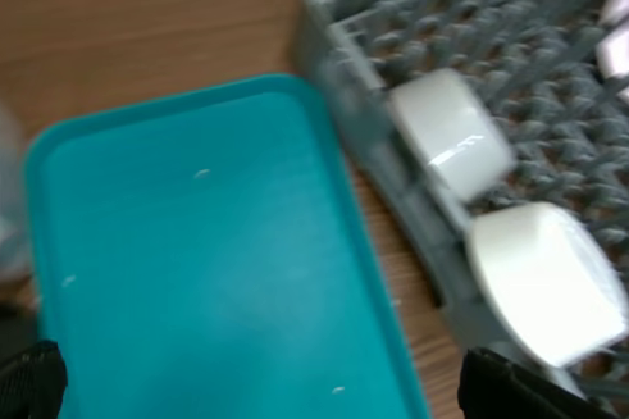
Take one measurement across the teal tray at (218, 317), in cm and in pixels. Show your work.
Actual span ≈ 30.7 cm
Edge pixels: (42, 303), (374, 256)
Span in pixels = √((374 - 42)² + (303 - 256)²) = 335 px
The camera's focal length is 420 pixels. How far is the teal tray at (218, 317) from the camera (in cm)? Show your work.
Depth = focal length × actual span / span in pixels = 420 × 30.7 / 335 = 38.5 cm
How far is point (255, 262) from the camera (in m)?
0.395
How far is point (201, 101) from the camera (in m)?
0.436
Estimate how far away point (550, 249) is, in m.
0.280
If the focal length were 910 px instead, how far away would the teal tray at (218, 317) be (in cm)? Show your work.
Depth = focal length × actual span / span in pixels = 910 × 30.7 / 335 = 83.4 cm
